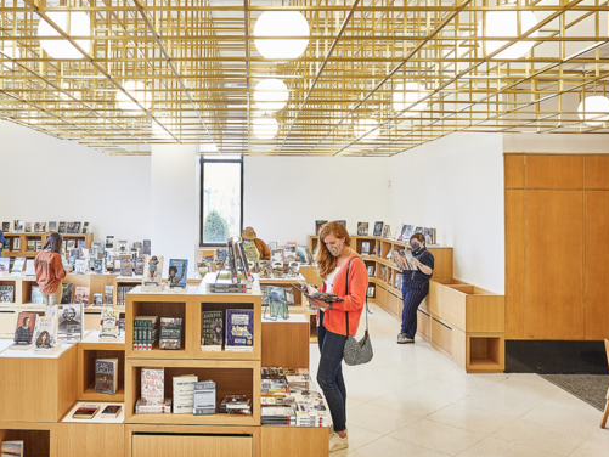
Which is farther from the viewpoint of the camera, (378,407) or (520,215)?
(520,215)

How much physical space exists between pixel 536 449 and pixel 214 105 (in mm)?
5285

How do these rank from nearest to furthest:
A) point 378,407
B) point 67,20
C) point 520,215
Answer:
point 67,20
point 378,407
point 520,215

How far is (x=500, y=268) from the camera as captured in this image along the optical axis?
804 cm

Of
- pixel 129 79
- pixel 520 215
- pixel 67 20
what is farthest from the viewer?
pixel 520 215

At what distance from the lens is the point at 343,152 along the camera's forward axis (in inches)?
533

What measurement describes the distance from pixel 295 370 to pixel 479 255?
15.3 ft

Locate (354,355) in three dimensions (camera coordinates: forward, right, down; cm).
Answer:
(487, 40, 108)

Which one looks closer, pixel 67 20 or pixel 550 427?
pixel 67 20

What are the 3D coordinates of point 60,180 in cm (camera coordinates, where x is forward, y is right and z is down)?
(1307, -617, -120)

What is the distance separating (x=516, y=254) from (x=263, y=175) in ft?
24.5

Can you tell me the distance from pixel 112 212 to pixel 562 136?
997 cm

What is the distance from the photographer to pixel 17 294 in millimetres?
8391

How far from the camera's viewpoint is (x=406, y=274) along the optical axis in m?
9.43

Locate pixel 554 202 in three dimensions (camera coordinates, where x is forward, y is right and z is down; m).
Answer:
(7.96, 3.34, -0.38)

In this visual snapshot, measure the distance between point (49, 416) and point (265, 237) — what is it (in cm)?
1028

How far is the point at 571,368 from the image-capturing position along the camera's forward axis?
26.3 feet

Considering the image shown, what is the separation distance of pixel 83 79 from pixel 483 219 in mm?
5982

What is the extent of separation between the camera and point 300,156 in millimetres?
14158

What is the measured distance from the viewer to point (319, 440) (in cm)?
415

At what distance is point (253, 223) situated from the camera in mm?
14082

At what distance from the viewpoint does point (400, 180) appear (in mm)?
13316

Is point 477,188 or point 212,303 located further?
point 477,188
